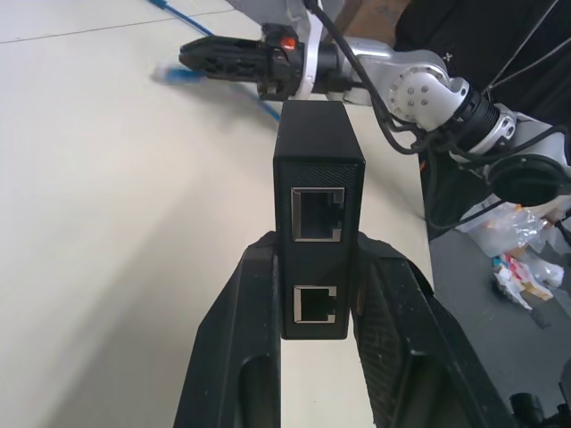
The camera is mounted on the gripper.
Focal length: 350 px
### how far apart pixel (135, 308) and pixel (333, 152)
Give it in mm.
I'd say 159 mm.

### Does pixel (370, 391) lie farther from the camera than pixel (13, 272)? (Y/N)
N

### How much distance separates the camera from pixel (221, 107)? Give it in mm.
It's roughly 379 mm from the lens.

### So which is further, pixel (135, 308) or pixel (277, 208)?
Pixel (135, 308), it's more distant.

